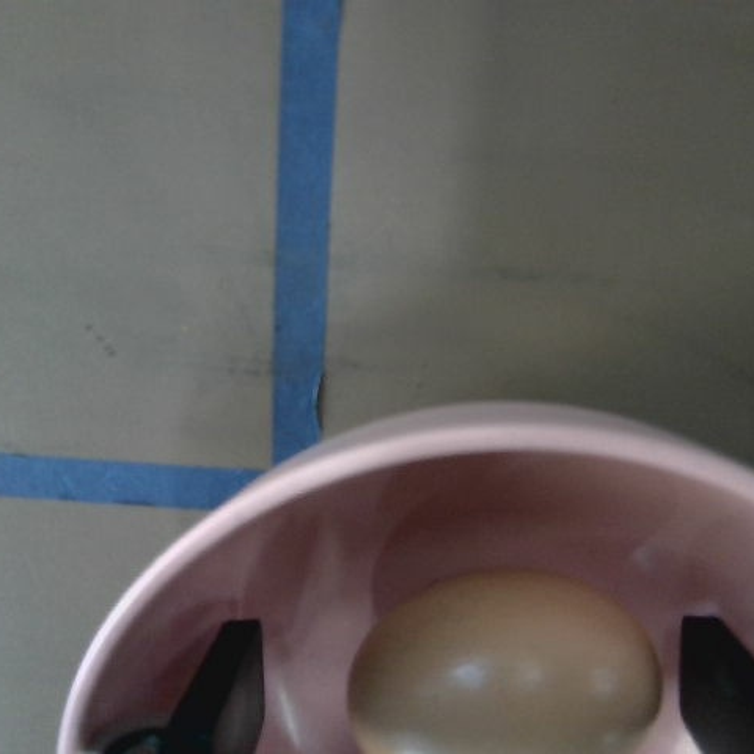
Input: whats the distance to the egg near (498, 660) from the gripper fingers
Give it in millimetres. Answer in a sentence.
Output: The straight-line distance between the gripper tips and the egg near (498, 660) is 38 millimetres.
